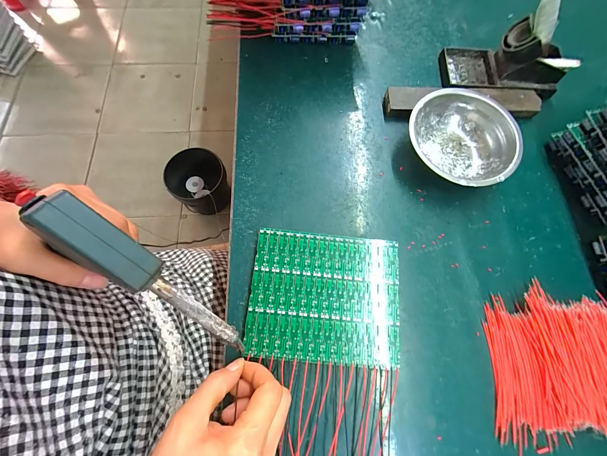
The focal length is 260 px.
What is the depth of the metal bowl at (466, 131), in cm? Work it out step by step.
Endpoints: (409, 137), (522, 137)
Real span ≈ 13.7 cm
Span in the image = 522 - 409 = 113 px
Distance = focal length · real span / span in the image = 260 · 13.7 / 113 = 31.5 cm
